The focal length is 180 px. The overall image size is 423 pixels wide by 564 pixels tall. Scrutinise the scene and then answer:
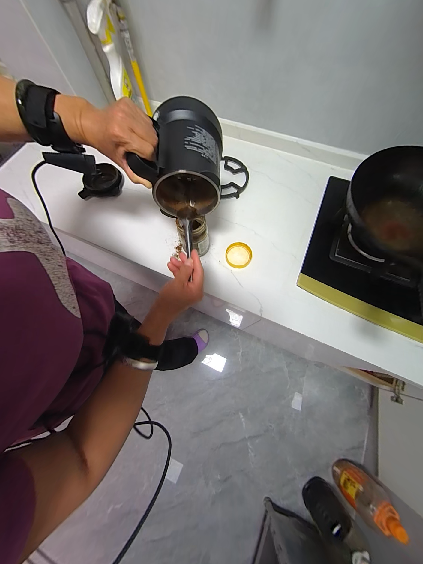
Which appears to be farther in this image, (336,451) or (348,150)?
(336,451)

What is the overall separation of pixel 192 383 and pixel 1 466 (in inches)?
43.80

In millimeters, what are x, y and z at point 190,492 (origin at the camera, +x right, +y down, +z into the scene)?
(-115, 1127, 964)

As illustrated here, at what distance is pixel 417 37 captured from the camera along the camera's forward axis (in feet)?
1.179

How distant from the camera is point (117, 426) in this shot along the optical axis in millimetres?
243

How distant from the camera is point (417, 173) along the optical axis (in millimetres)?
435

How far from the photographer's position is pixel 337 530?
2.597 feet

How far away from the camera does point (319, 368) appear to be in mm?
1128

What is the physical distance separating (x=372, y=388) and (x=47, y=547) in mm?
1868

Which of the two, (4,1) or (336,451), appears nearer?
(4,1)

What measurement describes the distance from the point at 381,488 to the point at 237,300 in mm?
1199

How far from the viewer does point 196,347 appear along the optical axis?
1.135 metres

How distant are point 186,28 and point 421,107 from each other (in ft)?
2.060

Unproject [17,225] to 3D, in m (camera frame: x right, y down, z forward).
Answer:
(-0.203, -0.059, 0.189)

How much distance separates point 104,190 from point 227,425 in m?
1.309

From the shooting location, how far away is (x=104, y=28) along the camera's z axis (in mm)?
470

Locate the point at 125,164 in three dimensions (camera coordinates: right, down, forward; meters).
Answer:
(-0.134, -0.183, 0.279)

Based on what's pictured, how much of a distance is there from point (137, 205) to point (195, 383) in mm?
1059

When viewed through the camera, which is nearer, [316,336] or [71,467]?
[71,467]

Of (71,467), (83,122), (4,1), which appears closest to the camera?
(71,467)

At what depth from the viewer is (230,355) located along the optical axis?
1174mm

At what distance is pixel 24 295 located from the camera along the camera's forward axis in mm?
174

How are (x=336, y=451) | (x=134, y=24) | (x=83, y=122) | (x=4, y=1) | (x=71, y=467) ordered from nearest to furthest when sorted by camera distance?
(x=71, y=467) < (x=83, y=122) < (x=4, y=1) < (x=134, y=24) < (x=336, y=451)
